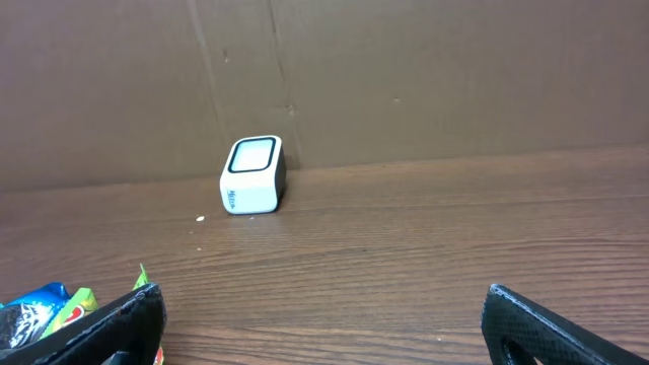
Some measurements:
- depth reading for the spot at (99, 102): 66.5cm.
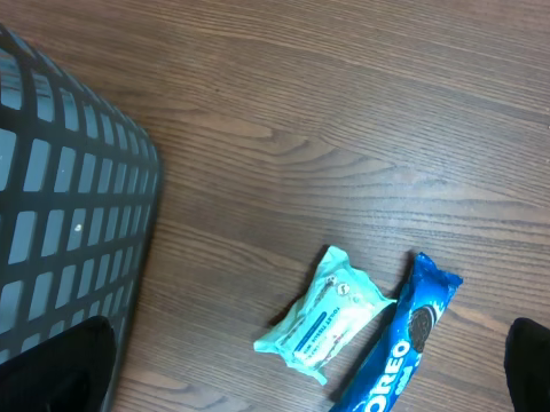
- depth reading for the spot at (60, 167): 21.7cm.
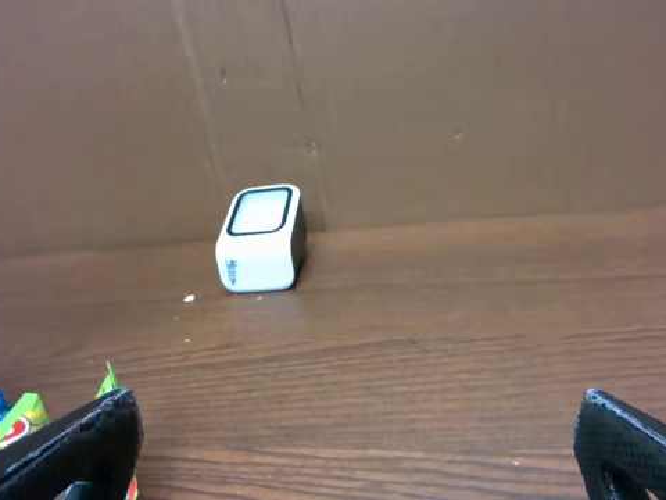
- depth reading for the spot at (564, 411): 30.0cm.
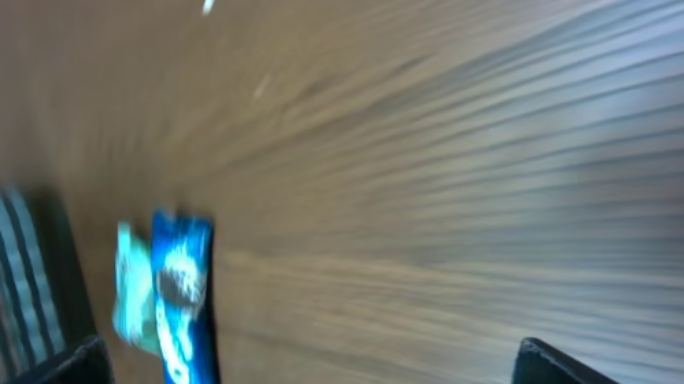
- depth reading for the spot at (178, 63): 36.7cm.
